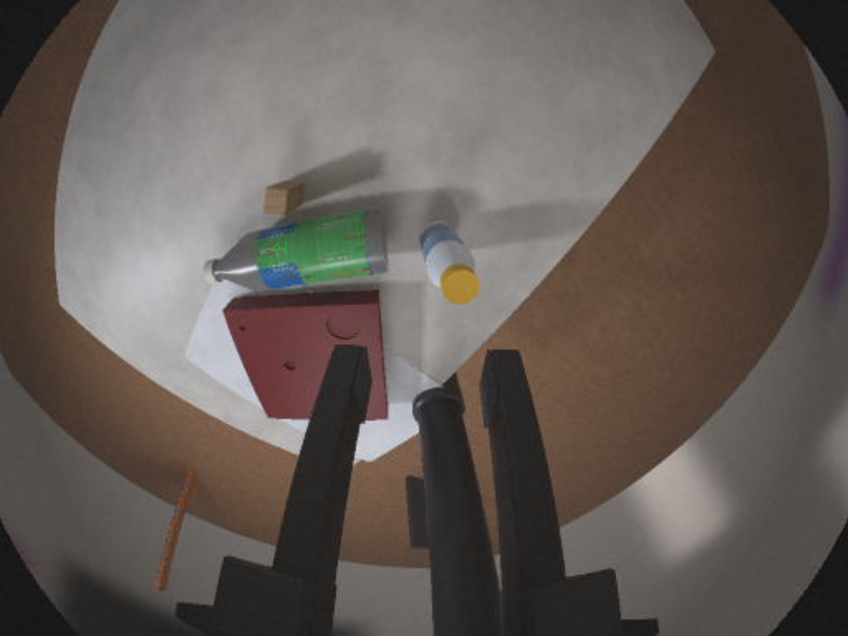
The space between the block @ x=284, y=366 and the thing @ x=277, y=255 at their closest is 0.026m.
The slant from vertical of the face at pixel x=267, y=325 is 90°.
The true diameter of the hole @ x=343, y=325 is 0.043m.
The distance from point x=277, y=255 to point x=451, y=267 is 0.172m.
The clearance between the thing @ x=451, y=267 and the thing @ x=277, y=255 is 0.038m.
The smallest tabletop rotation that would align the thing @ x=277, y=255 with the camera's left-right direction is 4°.
